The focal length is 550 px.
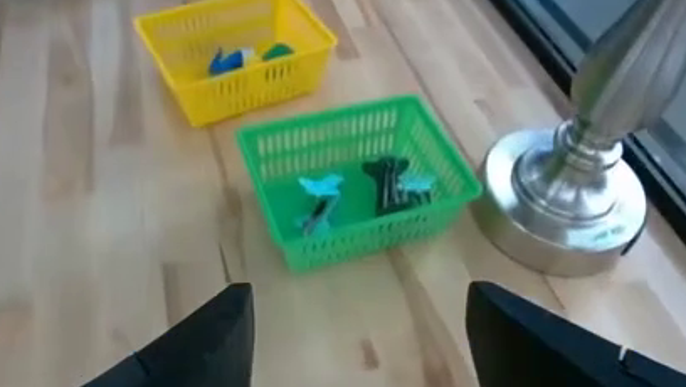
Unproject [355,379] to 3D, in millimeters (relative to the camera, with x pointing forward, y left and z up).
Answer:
(350, -8, -120)

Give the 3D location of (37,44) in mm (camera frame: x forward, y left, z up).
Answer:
(542, 305, 149)

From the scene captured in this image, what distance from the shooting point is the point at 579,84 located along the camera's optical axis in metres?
0.362

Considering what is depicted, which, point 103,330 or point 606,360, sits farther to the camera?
point 103,330

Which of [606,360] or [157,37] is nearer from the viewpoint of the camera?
[606,360]

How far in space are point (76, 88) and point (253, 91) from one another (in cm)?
16.9

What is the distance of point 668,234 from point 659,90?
169 millimetres

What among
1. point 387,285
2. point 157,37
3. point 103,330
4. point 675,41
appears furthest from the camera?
point 157,37

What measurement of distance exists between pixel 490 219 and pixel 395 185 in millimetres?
80

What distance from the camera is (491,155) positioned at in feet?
1.469

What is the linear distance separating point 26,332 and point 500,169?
0.362 meters

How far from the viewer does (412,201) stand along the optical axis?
0.404 m

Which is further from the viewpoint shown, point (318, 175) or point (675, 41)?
point (318, 175)

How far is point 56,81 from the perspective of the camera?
1.671 ft

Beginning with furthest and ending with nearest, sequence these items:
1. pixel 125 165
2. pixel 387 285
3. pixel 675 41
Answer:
pixel 125 165, pixel 387 285, pixel 675 41

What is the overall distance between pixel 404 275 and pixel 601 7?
7.783 ft

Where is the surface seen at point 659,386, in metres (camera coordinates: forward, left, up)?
(0.069, -0.040, -0.024)

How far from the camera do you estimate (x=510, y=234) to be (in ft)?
1.360

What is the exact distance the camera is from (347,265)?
0.407 metres

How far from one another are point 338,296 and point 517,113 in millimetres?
269

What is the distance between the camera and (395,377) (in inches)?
13.93

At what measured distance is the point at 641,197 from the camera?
0.428 meters

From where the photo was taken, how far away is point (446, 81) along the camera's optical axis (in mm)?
560
